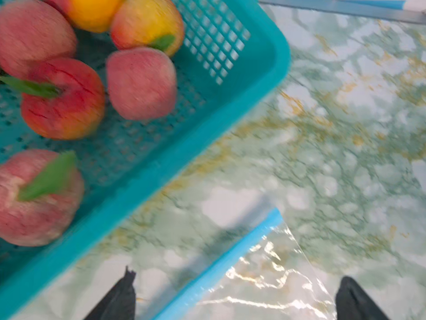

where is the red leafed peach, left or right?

Left.

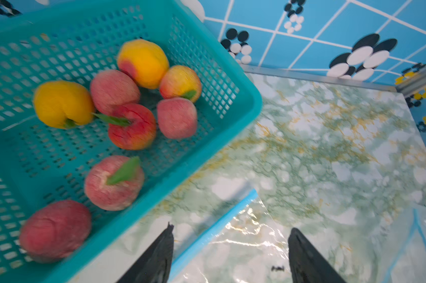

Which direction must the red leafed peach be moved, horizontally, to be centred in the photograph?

Right.

